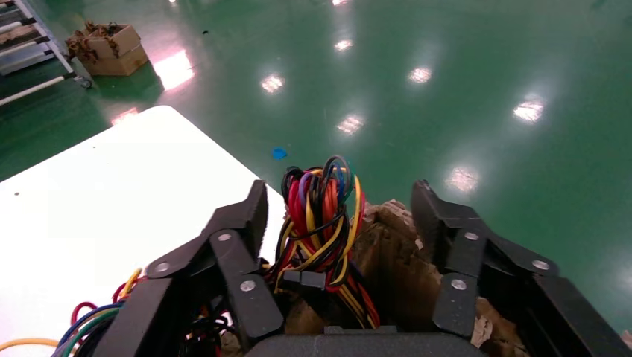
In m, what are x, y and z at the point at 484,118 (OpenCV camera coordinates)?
(0.828, -0.317, 1.615)

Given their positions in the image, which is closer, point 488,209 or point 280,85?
point 488,209

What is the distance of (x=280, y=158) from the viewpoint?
5.116 ft

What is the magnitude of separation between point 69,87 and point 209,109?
3.863ft

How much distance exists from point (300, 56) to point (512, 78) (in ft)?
4.294

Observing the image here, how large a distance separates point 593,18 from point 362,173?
2.110 meters

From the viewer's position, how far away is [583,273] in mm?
1057

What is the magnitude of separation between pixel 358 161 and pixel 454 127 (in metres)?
0.521

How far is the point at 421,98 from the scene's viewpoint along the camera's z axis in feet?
5.824

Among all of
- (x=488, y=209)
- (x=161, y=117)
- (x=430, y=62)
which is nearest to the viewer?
(x=161, y=117)

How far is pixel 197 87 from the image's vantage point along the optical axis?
6.810ft

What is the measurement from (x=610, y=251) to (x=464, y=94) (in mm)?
992

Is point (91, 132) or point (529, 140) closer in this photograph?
point (529, 140)

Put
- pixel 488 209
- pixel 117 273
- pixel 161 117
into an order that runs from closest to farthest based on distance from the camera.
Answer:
pixel 117 273
pixel 161 117
pixel 488 209

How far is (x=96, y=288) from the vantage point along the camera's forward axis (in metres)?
0.482

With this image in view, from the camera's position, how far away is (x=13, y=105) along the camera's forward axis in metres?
2.147

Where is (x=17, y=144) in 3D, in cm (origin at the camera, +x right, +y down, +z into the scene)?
(-171.9, -21.4, 184.0)

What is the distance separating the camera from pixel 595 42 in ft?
6.530

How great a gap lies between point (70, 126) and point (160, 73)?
660 mm

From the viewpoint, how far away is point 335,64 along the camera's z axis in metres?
2.104

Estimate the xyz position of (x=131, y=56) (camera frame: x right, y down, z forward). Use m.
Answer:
(-1.316, -0.884, 2.272)

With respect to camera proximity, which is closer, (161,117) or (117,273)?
(117,273)

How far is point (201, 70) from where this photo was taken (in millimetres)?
2221
